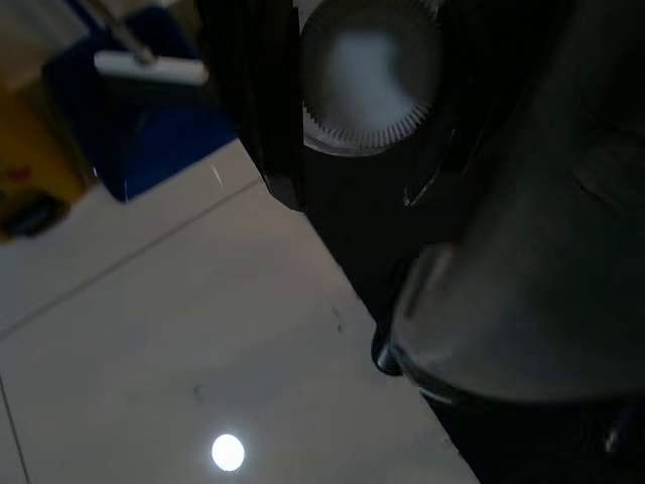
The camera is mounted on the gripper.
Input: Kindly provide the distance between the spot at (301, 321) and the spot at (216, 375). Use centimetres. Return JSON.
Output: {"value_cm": 15.4}
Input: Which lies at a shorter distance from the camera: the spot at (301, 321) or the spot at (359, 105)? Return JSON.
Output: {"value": "spot at (359, 105)"}
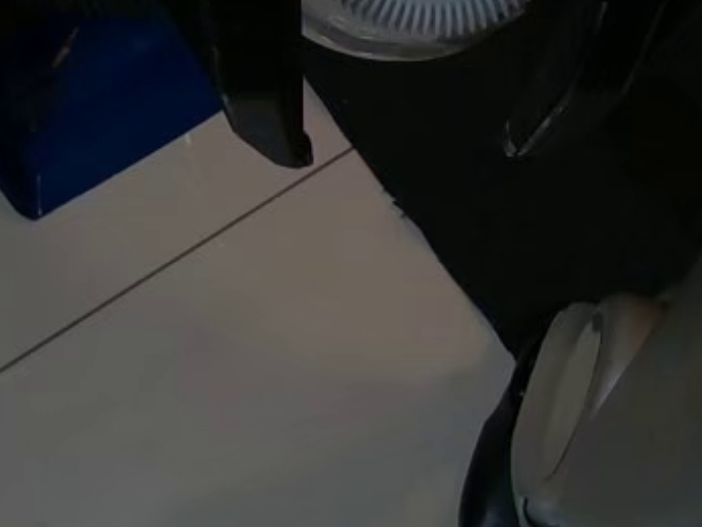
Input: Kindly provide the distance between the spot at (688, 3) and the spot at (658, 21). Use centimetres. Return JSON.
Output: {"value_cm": 0.3}
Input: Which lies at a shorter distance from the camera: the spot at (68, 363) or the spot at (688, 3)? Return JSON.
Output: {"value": "spot at (688, 3)"}
